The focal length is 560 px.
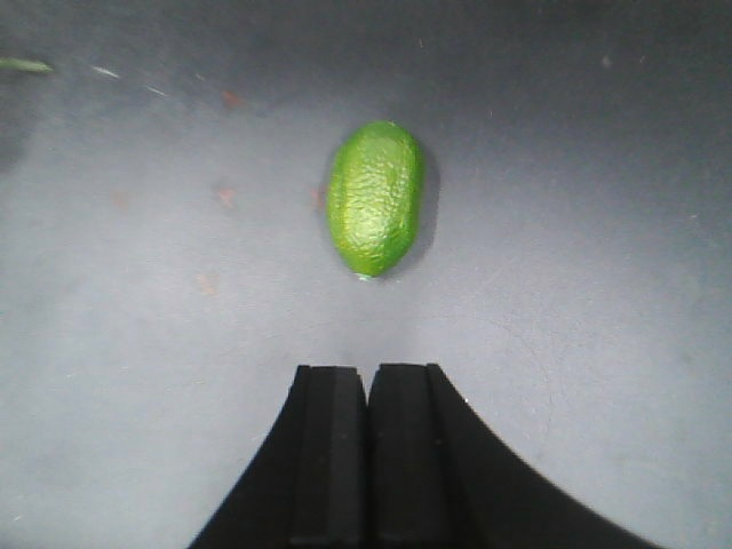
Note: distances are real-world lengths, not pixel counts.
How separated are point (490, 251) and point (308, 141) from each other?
0.122 meters

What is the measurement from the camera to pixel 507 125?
32.1 cm

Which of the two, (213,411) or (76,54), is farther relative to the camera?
(76,54)

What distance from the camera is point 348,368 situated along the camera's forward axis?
108 millimetres

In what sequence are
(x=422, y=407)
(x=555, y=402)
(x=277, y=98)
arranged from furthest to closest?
(x=277, y=98) → (x=555, y=402) → (x=422, y=407)

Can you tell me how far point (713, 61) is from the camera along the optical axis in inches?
12.48

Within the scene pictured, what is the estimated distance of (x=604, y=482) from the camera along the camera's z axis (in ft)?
0.985

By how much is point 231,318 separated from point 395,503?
0.843 feet

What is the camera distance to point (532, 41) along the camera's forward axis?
325mm

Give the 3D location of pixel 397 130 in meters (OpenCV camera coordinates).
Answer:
(0.016, -0.064, 0.287)

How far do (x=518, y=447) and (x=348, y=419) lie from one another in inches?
9.55

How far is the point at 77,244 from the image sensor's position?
1.084 feet

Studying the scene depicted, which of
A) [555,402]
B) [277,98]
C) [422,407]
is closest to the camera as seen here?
[422,407]

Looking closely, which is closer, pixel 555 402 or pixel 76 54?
pixel 555 402

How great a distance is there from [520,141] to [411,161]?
78 millimetres

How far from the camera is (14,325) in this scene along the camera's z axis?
0.329m

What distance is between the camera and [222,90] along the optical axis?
13.12 inches

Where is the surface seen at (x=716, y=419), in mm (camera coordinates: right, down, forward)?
(185, 86, 299)

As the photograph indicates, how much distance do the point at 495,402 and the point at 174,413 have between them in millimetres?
180

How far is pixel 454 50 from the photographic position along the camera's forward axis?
32.7cm

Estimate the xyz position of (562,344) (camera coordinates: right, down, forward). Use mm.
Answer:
(107, 48, 308)

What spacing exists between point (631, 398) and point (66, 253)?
328 millimetres

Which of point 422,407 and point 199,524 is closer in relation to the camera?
point 422,407
